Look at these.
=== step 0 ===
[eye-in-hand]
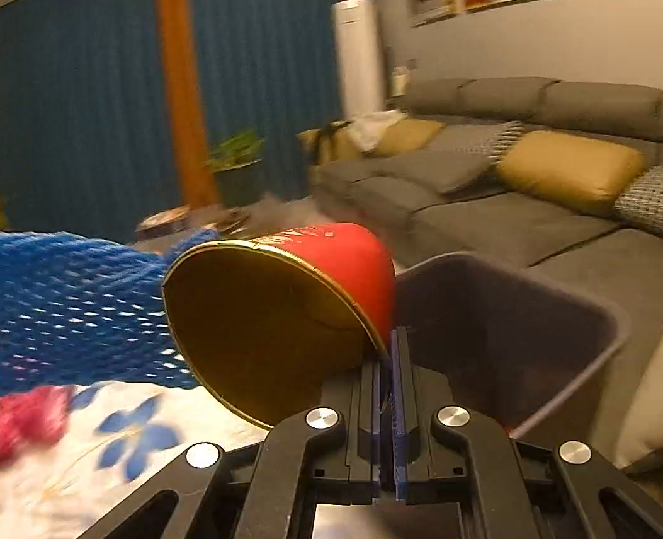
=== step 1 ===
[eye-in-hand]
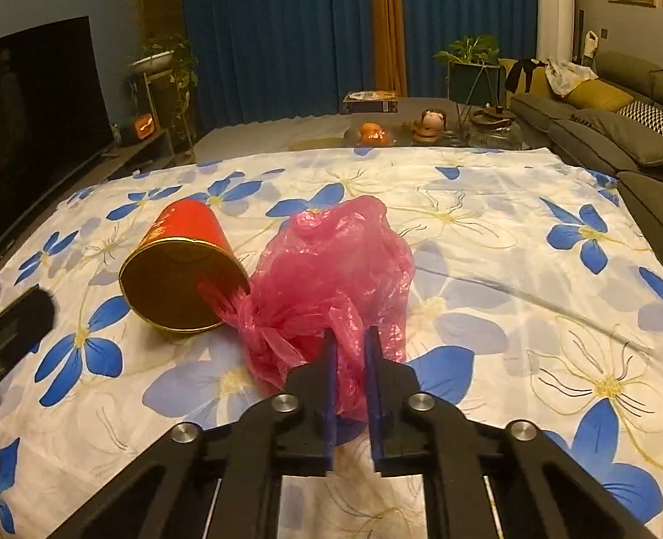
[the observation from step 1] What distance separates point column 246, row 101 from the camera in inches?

About 106.1 in

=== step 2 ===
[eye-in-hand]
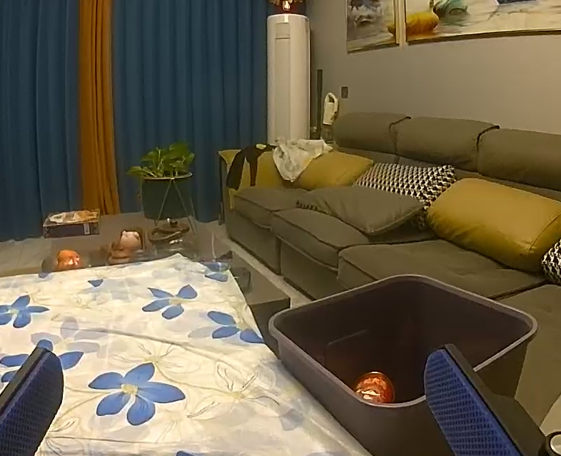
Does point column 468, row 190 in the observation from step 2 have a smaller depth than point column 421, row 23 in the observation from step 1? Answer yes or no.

Yes

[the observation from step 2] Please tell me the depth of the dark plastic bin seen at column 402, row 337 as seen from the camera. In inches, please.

About 22.3 in

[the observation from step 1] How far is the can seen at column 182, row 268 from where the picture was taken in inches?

About 8.0 in

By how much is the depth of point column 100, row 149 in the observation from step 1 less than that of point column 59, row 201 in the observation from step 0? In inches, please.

48.3 in

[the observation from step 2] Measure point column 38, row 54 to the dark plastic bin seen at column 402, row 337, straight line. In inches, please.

About 125.8 in

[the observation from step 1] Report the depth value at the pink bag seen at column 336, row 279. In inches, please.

About 5.3 in

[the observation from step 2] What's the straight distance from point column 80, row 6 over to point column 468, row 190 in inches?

About 114.1 in

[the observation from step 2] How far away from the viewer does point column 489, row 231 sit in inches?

About 62.4 in

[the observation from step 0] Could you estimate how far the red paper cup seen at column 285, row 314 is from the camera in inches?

About 6.2 in

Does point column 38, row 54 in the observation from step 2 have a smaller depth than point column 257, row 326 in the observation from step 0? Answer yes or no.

No

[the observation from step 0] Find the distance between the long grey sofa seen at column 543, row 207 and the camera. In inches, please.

About 53.2 in

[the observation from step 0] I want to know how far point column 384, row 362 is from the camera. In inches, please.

About 4.1 in

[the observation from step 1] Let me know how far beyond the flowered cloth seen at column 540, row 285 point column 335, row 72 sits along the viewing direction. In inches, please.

About 91.5 in

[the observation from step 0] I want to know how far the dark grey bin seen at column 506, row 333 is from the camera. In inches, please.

About 13.9 in

